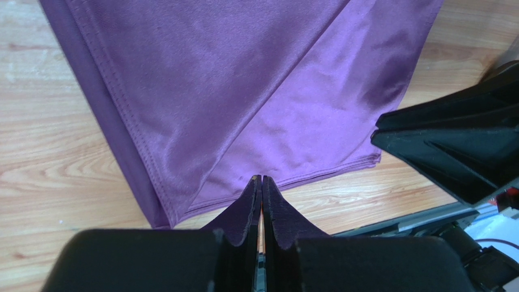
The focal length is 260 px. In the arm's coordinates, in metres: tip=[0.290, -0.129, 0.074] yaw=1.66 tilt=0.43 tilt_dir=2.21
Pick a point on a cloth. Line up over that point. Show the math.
Cloth: at (240, 88)
Going straight down, the gripper lands at: (230, 123)
Gap right in the image ≈ 0.009 m
Gap up in the image ≈ 0.027 m
Image right, in the arm's axes = (cos(yaw), sin(yaw)) = (cos(1.66), sin(1.66)) = (-0.089, 0.996)
Image up, in the arm's axes = (-sin(yaw), cos(yaw)) = (-0.996, -0.089)
Move = gap right × image right + gap up × image up = 0.009 × (-0.089, 0.996) + 0.027 × (-0.996, -0.089) = (-0.028, 0.007) m
Goal = tip + move = (0.290, -0.129) + (-0.028, 0.007) = (0.262, -0.122) m
Length of the move = √((-0.028)² + 0.007²) = 0.029 m
Already lined up (within 0.02 m)? 0.029 ≥ 0.02, so no
